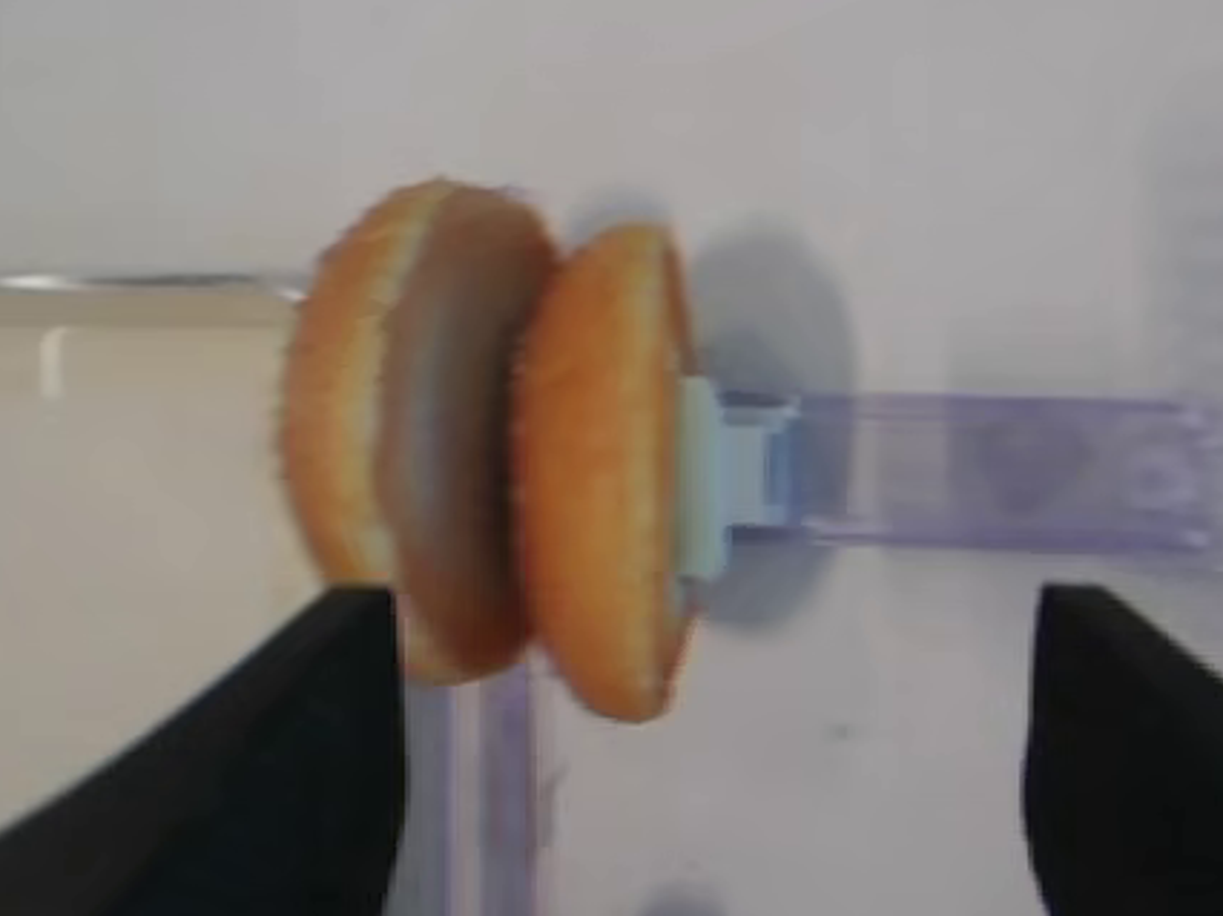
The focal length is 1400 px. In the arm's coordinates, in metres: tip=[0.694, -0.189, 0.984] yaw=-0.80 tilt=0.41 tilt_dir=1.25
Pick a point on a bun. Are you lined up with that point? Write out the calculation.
Bun: pixel (604, 360)
Spot straight below the gripper: (877, 493)
Error right in the picture ~ -0.036 m
Error up in the picture ~ 0.028 m
Picture right, in the arm's axes = (cos(yaw), sin(yaw)) = (cos(-0.80), sin(-0.80)) = (0.697, -0.717)
Picture up, in the arm's axes = (-sin(yaw), cos(yaw)) = (0.717, 0.697)
Move = error right * picture right + error up * picture up = -0.036 * (0.697, -0.717) + 0.028 * (0.717, 0.697) = (-0.005, 0.045) m
Goal = tip + move = (0.694, -0.189) + (-0.005, 0.045) = (0.689, -0.144) m
Distance to move = sqrt((-0.005)**2 + 0.045**2) = 0.045 m
Lined up (within 0.02 m)? 0.045 >= 0.02, so no
